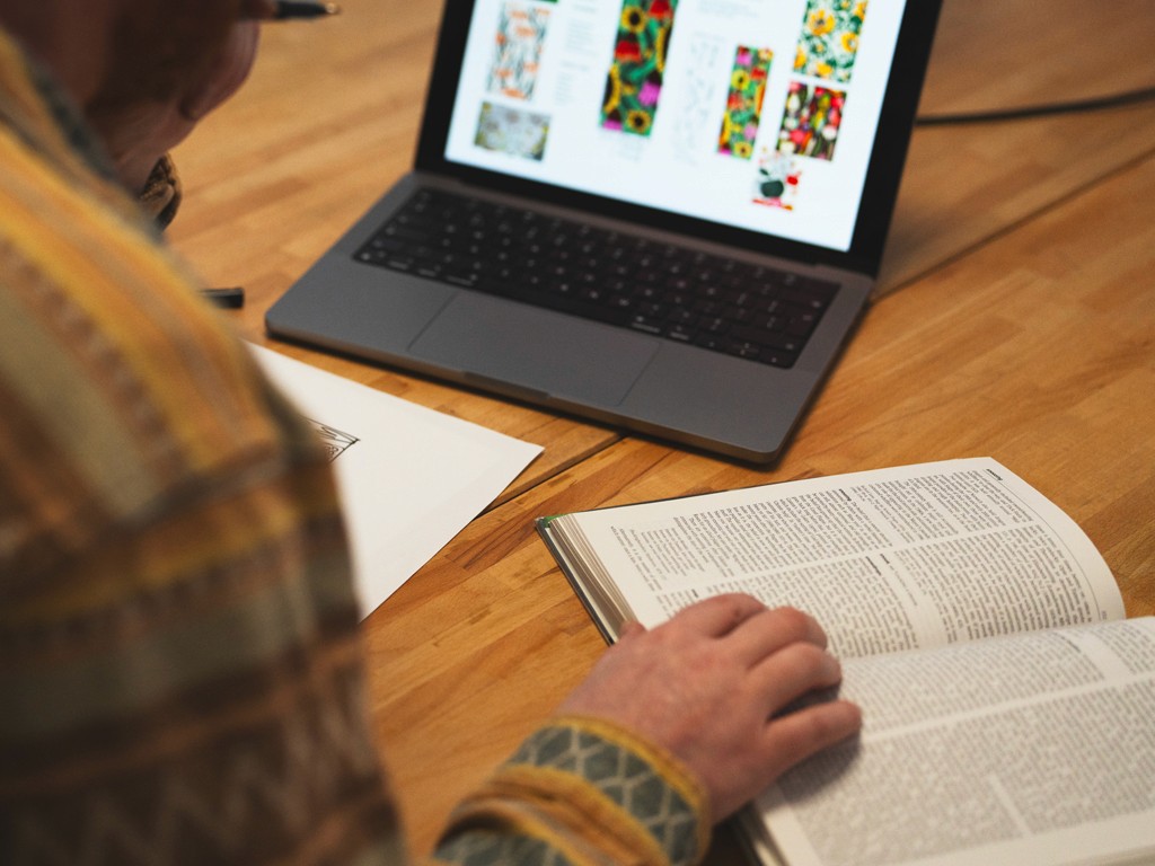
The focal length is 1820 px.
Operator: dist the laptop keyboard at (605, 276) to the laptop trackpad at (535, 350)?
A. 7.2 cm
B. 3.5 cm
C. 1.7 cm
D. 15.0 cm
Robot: A
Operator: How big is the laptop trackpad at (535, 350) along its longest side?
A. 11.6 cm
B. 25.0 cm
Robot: A
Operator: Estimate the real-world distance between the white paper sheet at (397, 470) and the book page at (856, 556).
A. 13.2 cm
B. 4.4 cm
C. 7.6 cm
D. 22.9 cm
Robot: D
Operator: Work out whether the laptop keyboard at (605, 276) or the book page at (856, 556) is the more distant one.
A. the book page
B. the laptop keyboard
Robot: B
